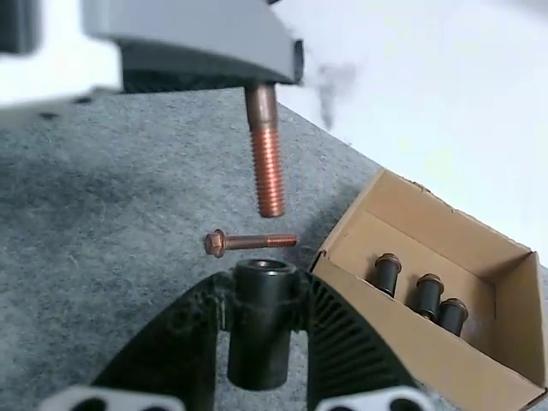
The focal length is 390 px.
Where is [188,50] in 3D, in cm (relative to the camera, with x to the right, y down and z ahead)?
(-1.8, -2.9, 7.2)

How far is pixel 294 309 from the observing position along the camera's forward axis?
0.119 metres

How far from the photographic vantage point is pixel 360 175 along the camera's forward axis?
0.445m

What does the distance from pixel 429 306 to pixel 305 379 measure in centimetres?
11.5

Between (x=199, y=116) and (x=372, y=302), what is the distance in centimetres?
28.6

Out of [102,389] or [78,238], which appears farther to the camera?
[78,238]

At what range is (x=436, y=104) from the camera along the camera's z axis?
0.426m

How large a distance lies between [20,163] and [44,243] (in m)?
0.083

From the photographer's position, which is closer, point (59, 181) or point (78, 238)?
point (78, 238)

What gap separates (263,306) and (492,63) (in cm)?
38.5

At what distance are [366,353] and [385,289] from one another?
0.203 meters

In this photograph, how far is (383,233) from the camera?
367mm

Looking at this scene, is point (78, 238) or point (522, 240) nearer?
point (78, 238)

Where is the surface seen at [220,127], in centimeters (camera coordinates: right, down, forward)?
(-7.0, -8.7, 42.5)

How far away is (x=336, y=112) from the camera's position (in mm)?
490

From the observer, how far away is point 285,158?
16.44 inches

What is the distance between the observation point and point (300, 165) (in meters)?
0.418

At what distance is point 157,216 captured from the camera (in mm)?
289

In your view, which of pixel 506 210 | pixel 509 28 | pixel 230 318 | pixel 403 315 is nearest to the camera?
pixel 230 318

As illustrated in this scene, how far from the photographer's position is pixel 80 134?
0.334m

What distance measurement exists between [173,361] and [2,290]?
180 millimetres

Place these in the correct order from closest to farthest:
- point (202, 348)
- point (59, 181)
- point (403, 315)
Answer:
point (202, 348)
point (403, 315)
point (59, 181)

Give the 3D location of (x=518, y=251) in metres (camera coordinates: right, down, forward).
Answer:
(0.203, 0.039, 0.336)
